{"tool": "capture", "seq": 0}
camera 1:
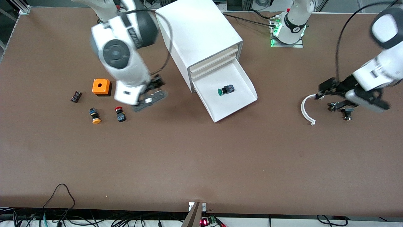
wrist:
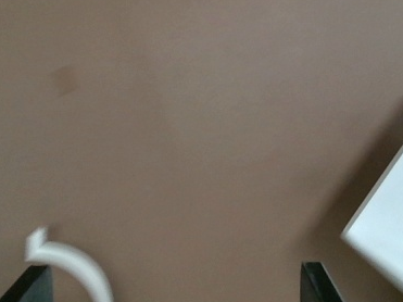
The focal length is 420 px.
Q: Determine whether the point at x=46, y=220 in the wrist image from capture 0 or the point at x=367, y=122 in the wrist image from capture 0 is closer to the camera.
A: The point at x=46, y=220 in the wrist image from capture 0
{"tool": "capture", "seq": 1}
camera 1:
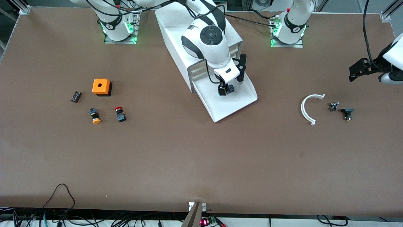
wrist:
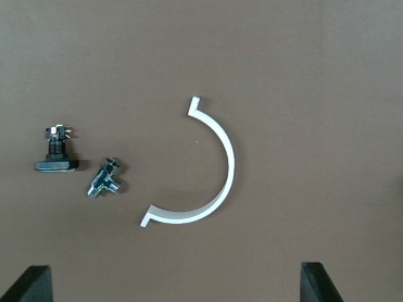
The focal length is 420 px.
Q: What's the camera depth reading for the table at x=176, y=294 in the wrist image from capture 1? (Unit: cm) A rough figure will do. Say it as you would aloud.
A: Sixty-three centimetres
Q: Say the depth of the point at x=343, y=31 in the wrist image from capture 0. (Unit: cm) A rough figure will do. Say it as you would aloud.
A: Fifty-four centimetres
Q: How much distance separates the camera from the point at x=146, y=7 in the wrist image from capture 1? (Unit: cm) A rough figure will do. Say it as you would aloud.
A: Fifty-five centimetres
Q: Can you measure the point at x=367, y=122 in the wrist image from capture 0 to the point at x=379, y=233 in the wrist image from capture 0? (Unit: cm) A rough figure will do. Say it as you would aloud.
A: Fourteen centimetres
